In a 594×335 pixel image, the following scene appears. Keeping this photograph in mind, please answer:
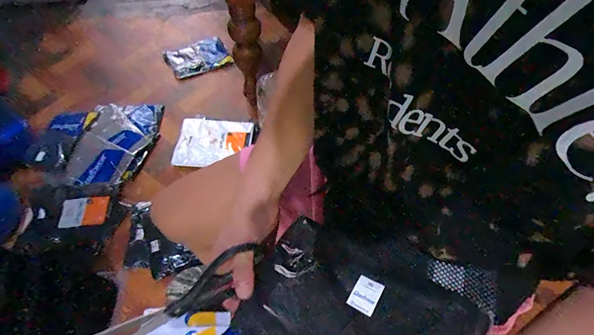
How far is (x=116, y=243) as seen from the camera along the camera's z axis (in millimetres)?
1028

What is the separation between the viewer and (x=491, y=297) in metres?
0.287

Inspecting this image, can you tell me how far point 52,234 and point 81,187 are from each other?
7.68 inches

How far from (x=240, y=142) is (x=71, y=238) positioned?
0.634 m

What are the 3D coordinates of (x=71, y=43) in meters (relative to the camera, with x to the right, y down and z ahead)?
(-0.986, -0.541, 1.408)

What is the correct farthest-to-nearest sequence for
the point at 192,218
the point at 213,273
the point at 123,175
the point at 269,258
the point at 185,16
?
the point at 185,16, the point at 123,175, the point at 192,218, the point at 269,258, the point at 213,273

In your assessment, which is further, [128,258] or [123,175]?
[123,175]

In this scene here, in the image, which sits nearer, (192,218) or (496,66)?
(496,66)

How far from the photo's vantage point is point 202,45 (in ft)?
5.403

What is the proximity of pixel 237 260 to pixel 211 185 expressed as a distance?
301 mm

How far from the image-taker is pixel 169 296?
2.911ft

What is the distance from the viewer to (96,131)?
1.249 meters

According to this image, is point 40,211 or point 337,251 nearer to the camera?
point 337,251

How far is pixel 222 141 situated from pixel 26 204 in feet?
2.133

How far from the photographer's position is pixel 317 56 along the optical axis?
325 mm

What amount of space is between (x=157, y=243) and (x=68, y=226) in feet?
0.922

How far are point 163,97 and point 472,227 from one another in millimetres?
1433

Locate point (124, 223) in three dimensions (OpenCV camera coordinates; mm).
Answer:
(-566, 182, 1065)

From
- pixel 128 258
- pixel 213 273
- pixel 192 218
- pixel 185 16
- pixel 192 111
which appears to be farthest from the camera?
pixel 185 16

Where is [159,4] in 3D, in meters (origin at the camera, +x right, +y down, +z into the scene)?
(-0.801, -0.951, 1.866)

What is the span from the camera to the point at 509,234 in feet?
0.943

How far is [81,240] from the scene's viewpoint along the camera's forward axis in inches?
39.54

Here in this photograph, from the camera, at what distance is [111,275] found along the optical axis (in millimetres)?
983
